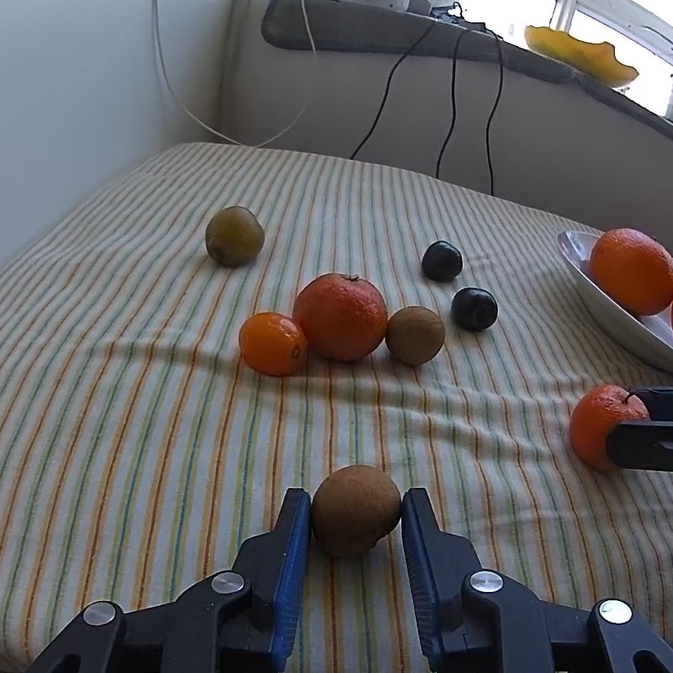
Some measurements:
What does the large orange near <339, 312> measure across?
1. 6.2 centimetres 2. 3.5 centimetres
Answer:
2. 3.5 centimetres
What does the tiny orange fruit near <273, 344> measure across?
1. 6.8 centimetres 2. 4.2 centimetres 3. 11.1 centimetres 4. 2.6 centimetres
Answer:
4. 2.6 centimetres
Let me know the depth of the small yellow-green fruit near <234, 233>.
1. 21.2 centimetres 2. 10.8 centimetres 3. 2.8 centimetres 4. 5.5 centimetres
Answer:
1. 21.2 centimetres
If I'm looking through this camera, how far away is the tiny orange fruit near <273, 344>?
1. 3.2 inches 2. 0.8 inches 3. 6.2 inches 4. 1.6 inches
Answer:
3. 6.2 inches
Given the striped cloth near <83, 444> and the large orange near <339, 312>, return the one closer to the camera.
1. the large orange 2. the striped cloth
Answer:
2. the striped cloth
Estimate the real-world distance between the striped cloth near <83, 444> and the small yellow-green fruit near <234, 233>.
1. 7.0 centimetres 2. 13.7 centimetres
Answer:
2. 13.7 centimetres
